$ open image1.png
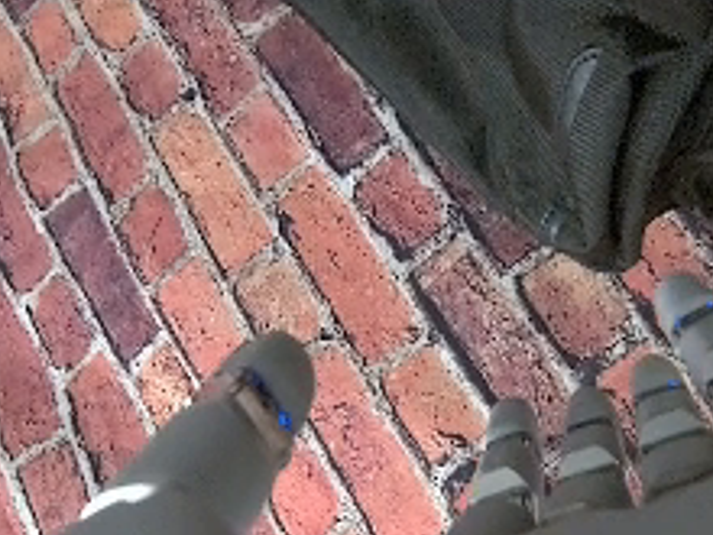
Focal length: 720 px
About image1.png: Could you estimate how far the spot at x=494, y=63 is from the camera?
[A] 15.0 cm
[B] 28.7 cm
B
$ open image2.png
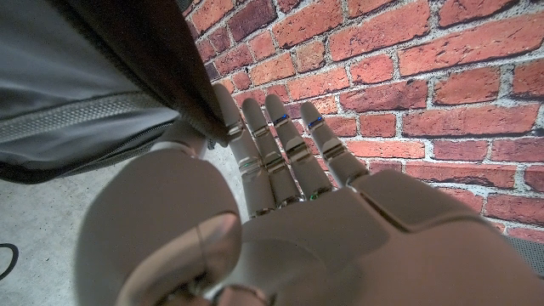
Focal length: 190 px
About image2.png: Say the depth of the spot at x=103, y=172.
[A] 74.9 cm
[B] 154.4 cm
A
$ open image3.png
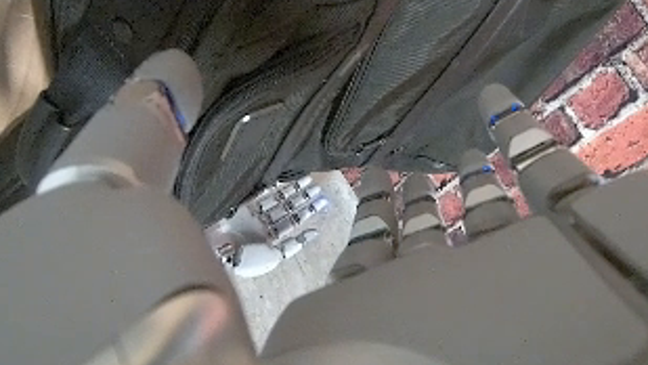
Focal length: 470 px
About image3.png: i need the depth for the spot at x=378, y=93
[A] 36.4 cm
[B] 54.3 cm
A
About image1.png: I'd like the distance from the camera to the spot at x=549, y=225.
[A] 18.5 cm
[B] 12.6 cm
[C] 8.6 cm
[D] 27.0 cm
D
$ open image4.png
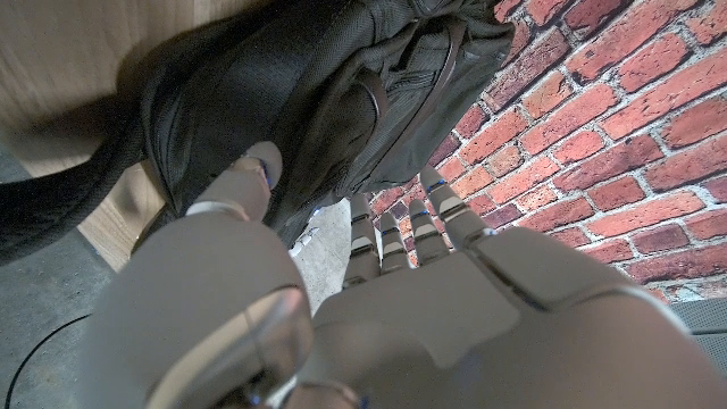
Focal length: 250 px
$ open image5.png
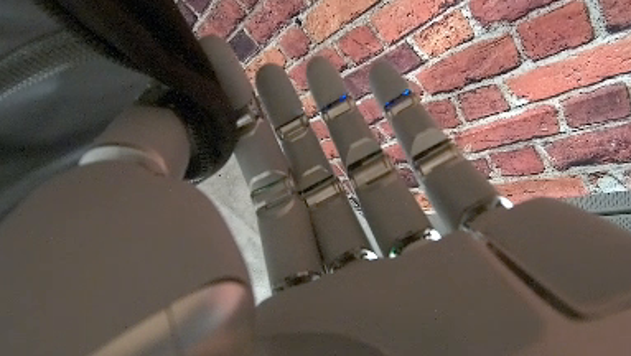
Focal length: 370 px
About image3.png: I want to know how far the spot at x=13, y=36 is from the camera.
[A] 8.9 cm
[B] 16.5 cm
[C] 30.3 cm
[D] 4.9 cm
C
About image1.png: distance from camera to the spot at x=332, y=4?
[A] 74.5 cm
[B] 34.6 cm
B
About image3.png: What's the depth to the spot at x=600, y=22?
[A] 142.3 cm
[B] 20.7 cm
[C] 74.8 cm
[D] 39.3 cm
D
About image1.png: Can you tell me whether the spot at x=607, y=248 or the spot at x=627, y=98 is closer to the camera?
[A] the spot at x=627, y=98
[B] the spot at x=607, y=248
A
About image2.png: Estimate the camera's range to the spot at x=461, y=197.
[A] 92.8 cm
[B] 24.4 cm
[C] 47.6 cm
C
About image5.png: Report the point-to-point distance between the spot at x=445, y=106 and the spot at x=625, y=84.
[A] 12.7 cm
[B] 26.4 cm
B
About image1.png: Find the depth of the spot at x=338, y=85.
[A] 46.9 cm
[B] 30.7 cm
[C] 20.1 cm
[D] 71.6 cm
D
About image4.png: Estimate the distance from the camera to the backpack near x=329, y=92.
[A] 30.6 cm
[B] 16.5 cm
B
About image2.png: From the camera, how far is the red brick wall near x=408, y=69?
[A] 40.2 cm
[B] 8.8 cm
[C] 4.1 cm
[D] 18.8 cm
A
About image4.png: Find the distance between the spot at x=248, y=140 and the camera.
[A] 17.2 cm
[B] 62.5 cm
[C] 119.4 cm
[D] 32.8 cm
A
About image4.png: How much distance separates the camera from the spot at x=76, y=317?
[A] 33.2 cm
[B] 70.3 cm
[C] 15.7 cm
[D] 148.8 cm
B
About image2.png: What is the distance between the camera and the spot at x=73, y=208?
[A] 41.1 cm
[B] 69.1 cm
B
